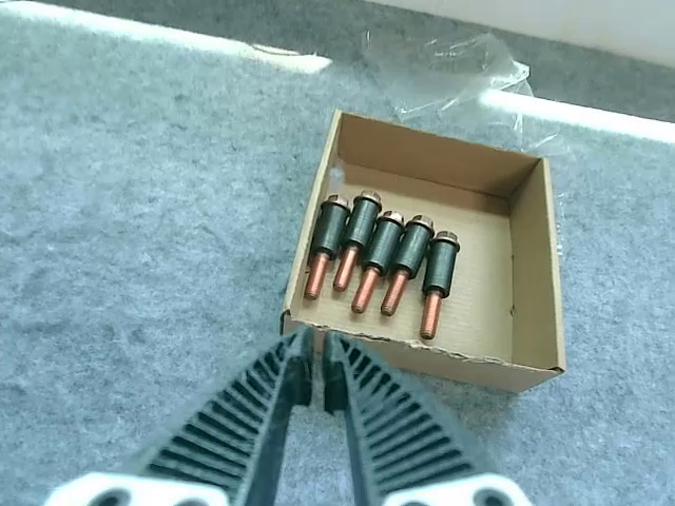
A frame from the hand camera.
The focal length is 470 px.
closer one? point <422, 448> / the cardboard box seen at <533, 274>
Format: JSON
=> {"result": "point <422, 448>"}
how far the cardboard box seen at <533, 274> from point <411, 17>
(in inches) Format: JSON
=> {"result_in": 11.3}
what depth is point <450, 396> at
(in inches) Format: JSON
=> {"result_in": 11.3}
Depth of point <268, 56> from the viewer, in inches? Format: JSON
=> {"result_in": 15.7}
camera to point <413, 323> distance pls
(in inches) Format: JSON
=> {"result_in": 12.0}
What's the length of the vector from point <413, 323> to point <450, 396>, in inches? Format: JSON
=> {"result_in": 1.9}
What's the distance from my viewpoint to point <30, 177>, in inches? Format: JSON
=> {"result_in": 12.3}
